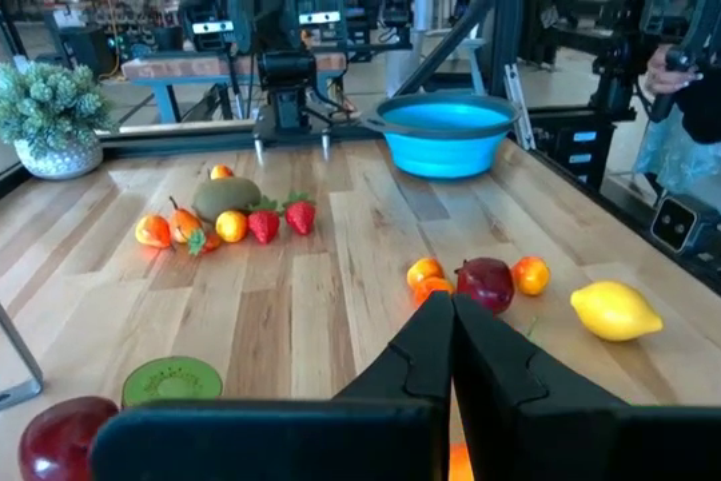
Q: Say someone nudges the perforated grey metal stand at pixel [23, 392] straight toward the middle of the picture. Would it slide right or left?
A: Right
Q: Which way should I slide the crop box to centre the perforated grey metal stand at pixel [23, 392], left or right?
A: Left
